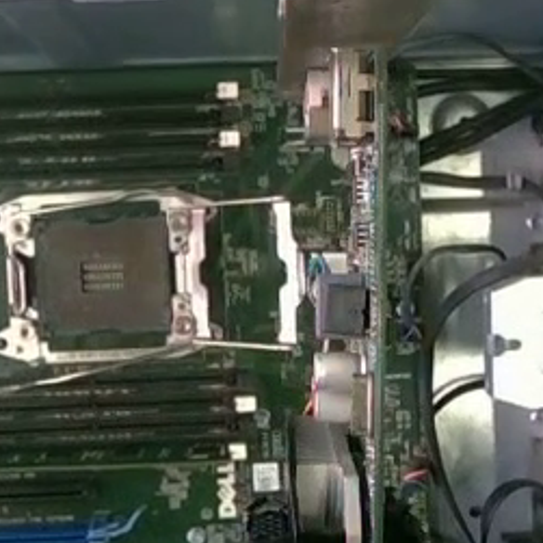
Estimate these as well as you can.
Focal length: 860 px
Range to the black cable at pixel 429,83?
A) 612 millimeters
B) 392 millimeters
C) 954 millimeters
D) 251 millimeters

B)

